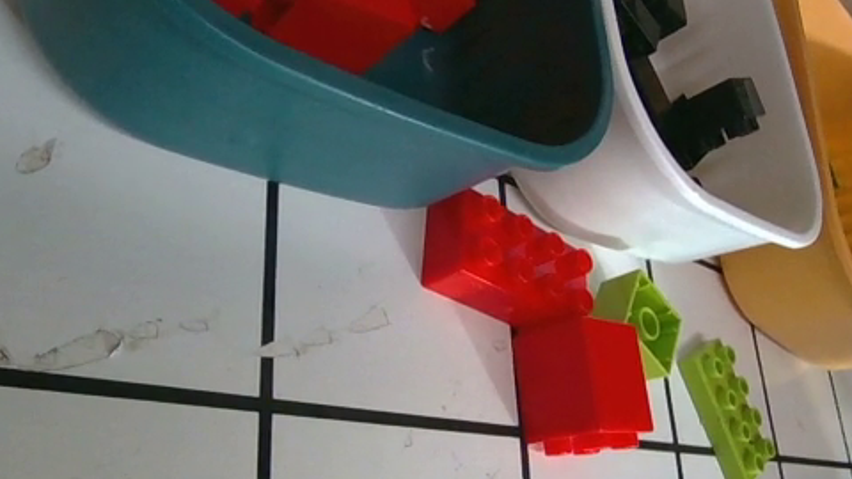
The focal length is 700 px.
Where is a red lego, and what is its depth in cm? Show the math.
Pixel: (579, 371)
Endpoints: (570, 317), (592, 450)
Size in the image = √((592 − 570)² + (450 − 317)²) = 135 px
True size ≈ 4.4 cm
Distance from the camera = focal length × true size / size in the image = 700 × 4.4 / 135 = 22.8 cm
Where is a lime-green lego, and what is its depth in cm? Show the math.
Pixel: (717, 392)
Endpoints: (700, 346), (755, 477)
Size in the image = √((755 − 700)² + (477 − 346)²) = 142 px
True size ≈ 6.5 cm
Distance from the camera = focal length × true size / size in the image = 700 × 6.5 / 142 = 32.0 cm
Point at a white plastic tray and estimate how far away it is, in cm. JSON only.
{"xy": [627, 199], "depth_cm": 24.8}
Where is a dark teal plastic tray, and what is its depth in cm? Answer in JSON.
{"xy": [489, 96], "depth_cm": 24.3}
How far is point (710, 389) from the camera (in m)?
0.322
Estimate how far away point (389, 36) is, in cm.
21.3
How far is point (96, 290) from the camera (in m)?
0.163
